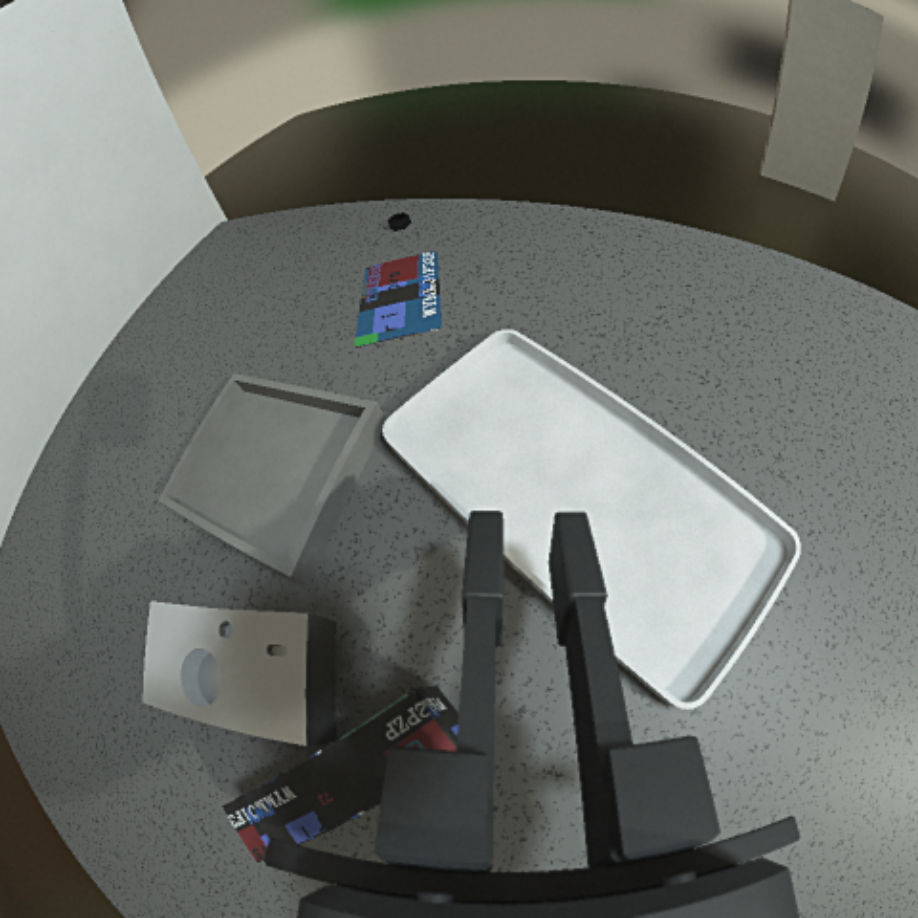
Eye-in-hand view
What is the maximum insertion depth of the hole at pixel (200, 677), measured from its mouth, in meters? Around 0.01 metres.
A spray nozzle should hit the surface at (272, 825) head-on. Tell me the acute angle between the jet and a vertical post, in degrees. Around 0°.
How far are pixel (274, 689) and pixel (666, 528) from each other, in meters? Around 0.17 metres.
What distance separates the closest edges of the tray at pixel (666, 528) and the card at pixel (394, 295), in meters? Around 0.04 metres.
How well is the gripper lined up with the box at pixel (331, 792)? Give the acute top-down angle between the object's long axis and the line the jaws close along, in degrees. Around 39°.
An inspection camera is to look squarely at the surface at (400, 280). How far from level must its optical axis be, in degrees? Around 90°.
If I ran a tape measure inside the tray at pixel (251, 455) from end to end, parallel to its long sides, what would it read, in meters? Around 0.10 metres.
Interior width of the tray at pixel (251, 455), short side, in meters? Around 0.08 metres.
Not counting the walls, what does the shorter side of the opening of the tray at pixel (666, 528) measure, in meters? Around 0.08 metres.
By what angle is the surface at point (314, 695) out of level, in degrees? Around 87°.
